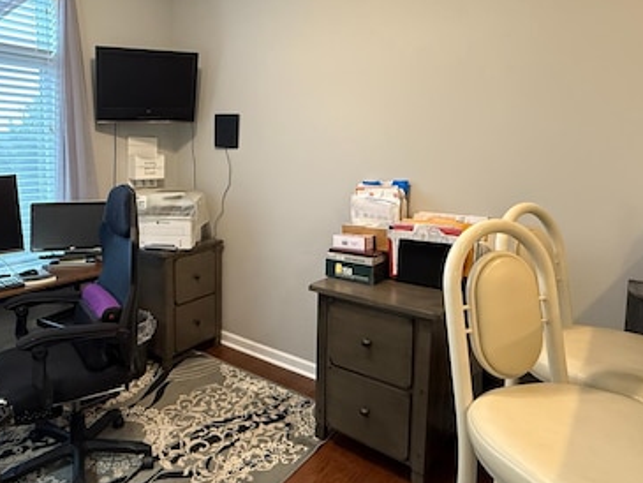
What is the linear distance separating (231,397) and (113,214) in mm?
1197

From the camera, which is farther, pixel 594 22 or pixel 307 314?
pixel 307 314

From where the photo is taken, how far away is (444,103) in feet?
7.38

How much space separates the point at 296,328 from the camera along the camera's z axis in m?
2.85

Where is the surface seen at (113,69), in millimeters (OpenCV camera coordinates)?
(-1289, -1065, 2526)

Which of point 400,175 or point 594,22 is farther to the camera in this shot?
point 400,175

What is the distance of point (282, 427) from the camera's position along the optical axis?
2267 mm

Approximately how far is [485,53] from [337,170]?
0.88 metres

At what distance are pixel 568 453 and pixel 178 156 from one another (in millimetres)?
2887

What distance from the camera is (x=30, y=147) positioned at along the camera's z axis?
92.3 inches

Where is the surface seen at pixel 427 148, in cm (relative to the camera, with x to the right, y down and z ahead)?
(48, -46, 233)

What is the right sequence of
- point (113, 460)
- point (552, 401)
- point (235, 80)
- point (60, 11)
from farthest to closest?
point (235, 80)
point (60, 11)
point (113, 460)
point (552, 401)

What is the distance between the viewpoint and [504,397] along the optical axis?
1090mm

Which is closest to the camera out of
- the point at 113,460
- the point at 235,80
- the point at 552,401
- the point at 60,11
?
the point at 552,401

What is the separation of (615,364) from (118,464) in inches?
70.1

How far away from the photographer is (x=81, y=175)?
2484mm

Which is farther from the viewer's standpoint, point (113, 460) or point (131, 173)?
point (131, 173)

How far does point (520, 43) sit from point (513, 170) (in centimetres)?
53

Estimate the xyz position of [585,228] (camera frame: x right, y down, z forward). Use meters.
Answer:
(1.01, -0.07, 2.08)

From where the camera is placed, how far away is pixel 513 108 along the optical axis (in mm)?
2122

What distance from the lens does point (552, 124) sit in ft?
6.79

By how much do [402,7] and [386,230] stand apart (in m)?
1.09

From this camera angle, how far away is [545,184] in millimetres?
2117
